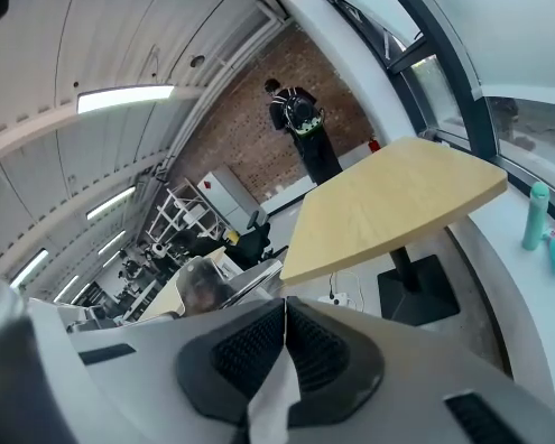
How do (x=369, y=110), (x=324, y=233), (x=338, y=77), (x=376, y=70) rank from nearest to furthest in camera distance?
(x=324, y=233) → (x=376, y=70) → (x=369, y=110) → (x=338, y=77)

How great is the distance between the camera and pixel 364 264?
3.845 feet

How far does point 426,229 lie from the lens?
10.64 inches

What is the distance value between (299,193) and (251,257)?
204.9cm

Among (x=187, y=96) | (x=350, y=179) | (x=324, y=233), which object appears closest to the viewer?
(x=324, y=233)

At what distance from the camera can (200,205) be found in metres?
4.042

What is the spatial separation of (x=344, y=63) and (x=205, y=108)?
2.510 meters

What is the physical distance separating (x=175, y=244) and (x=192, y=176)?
3115 millimetres

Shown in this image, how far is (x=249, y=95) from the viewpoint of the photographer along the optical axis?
2473mm

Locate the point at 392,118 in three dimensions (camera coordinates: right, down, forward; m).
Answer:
(1.072, -0.964, 1.223)

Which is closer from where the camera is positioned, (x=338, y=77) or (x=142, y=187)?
(x=338, y=77)

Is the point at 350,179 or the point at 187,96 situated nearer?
the point at 350,179

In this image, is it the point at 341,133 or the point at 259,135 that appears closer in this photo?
the point at 341,133

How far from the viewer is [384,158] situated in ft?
1.981

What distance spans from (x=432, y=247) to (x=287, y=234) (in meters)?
1.839

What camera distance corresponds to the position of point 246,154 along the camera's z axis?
122.94 inches

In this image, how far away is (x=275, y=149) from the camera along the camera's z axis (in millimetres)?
2918

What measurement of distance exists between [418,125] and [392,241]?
1637mm

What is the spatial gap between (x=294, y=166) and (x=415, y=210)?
2.871 m

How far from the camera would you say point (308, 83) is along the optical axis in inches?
83.77

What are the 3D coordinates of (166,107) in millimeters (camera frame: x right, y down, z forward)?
(-1974, -1979, 2324)

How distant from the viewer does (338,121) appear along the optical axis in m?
2.335

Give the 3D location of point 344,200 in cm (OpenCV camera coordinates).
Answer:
(24.2, -7.8, 57.8)
